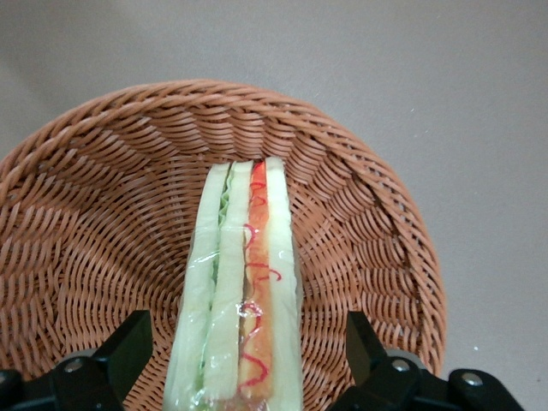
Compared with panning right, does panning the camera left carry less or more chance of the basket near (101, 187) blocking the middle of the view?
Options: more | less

more

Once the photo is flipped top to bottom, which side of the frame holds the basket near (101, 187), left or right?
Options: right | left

left

